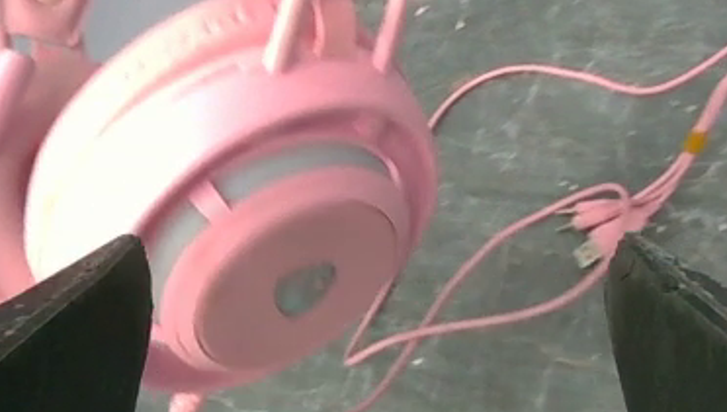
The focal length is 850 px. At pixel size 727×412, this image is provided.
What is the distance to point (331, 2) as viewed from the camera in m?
0.18

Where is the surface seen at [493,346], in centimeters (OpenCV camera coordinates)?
(7.0, 7.5, 45.8)

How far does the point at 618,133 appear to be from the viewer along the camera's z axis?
1.572 feet

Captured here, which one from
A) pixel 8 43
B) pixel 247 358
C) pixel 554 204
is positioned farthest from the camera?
pixel 554 204

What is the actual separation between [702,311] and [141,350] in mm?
88

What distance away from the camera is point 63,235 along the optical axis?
18.6 centimetres

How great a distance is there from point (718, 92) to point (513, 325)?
0.17 m

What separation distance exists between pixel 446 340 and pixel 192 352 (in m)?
0.30

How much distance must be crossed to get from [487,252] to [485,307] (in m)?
0.04

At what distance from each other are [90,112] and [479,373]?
0.32m

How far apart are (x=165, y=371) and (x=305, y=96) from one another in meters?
0.08

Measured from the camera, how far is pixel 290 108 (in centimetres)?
17.5

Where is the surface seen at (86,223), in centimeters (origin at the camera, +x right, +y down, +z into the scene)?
(-5.8, 0.4, 18.1)

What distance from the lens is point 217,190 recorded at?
0.575 feet

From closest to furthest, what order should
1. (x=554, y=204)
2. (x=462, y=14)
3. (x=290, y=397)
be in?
1. (x=554, y=204)
2. (x=290, y=397)
3. (x=462, y=14)

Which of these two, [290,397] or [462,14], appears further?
[462,14]

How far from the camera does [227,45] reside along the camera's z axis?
0.18 m

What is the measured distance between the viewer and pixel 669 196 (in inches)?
17.31

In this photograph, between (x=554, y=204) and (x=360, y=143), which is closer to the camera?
(x=360, y=143)

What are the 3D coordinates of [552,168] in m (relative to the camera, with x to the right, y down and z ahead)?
(0.111, -0.022, 0.494)

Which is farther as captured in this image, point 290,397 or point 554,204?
point 290,397

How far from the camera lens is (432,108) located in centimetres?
58.1

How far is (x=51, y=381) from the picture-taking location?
0.348 feet
